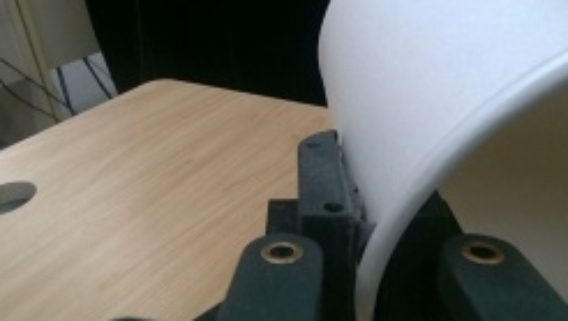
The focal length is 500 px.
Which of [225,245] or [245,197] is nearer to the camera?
[225,245]

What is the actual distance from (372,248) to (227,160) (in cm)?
35.0

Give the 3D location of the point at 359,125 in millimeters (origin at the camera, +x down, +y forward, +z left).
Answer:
(-7, 102, -15)

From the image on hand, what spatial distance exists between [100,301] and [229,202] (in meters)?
0.113

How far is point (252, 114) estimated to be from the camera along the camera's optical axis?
0.496 m

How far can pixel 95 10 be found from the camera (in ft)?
4.284

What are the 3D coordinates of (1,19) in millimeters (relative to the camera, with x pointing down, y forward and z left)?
(-384, 1367, 768)

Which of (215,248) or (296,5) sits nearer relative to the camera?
(215,248)

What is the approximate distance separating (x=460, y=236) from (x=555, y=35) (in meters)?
0.032

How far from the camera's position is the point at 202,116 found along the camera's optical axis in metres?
0.504

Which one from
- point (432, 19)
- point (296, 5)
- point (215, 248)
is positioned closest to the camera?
point (432, 19)

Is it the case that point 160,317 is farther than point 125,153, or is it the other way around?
point 125,153

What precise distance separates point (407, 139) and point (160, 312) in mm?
239

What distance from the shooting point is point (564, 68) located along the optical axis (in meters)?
0.062

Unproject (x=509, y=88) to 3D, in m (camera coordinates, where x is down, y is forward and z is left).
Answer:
(-0.009, 0.065, -0.030)

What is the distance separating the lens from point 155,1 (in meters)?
1.308

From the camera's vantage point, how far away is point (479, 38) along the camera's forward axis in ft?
0.256

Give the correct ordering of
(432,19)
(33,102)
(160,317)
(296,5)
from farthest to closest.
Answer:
(33,102)
(296,5)
(160,317)
(432,19)

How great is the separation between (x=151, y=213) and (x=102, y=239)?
38 millimetres

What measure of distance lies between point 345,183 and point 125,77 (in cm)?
142.5

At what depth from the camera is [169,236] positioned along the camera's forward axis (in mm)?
341

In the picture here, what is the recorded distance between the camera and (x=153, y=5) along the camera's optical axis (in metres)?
1.315

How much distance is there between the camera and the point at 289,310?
0.062 m
